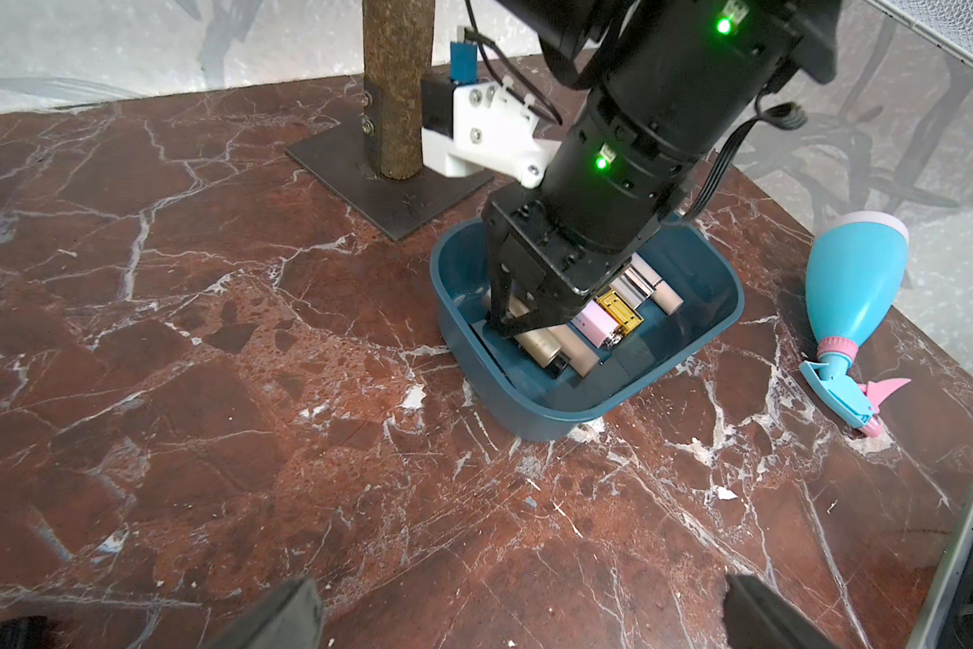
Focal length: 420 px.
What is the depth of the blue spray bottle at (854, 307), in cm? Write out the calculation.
Physical size ≈ 21.2 cm
Edge pixels: (854, 213), (856, 428)
Size in pixels = √((856 − 854)² + (428 − 213)²) = 215 px
Distance from the camera = focal length × physical size ÷ size in pixels = 420 × 21.2 ÷ 215 = 41.4 cm
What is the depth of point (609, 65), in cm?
16.9
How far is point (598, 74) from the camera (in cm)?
17.4
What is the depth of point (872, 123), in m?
0.526
